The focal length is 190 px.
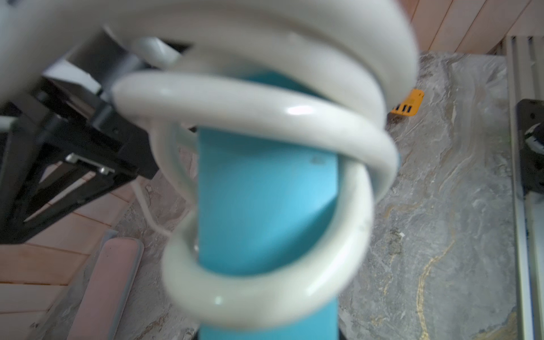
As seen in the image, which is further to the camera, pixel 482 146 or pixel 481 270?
pixel 482 146

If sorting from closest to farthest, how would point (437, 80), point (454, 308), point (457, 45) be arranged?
point (454, 308)
point (437, 80)
point (457, 45)

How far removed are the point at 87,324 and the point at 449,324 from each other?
1.817 ft

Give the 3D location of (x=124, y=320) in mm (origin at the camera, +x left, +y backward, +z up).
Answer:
(259, -344, -249)

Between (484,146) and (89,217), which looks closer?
(484,146)

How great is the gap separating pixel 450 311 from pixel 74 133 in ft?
1.44

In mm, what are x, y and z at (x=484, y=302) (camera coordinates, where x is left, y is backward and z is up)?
(-302, -263, -166)

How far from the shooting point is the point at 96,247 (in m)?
0.42

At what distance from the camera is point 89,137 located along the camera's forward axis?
9.9 centimetres

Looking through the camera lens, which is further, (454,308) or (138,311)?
(138,311)

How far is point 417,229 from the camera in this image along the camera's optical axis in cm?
31.9

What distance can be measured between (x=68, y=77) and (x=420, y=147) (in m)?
0.50

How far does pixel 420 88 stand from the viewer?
17.83 inches

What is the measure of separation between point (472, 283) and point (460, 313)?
0.05m

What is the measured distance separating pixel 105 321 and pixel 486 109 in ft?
2.66

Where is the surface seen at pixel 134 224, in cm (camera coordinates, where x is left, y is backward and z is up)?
(30.5, -43.9, -11.0)

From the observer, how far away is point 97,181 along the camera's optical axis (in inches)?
4.42

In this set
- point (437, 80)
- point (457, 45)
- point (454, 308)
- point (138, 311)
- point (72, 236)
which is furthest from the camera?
point (457, 45)

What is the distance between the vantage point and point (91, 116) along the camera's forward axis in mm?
94

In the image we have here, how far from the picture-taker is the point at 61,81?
0.09 metres

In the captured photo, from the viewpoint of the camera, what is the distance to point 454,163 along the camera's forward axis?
357mm

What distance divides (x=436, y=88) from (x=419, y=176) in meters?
0.24

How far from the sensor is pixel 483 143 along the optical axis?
14.29 inches
